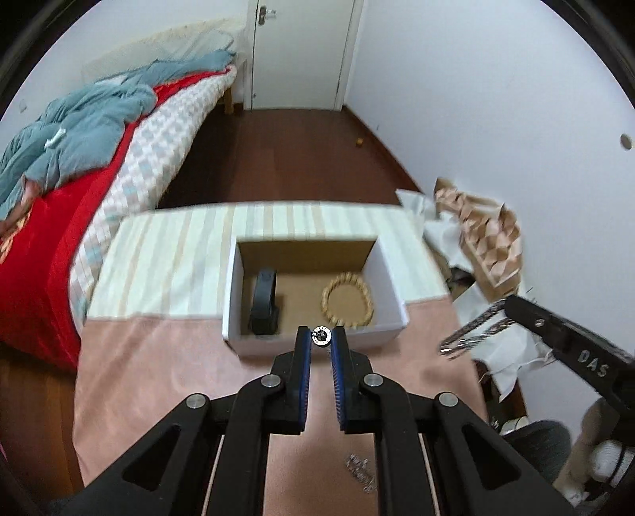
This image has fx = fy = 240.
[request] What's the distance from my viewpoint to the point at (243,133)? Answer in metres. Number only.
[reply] 1.48
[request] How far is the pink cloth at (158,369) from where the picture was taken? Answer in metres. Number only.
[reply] 0.23
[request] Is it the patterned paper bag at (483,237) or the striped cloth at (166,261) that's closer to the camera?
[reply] striped cloth
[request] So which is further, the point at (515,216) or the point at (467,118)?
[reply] point at (467,118)
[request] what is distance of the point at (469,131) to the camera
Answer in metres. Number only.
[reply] 0.74
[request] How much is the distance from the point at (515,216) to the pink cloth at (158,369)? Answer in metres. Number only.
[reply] 1.01
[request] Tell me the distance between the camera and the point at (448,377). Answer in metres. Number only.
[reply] 0.27
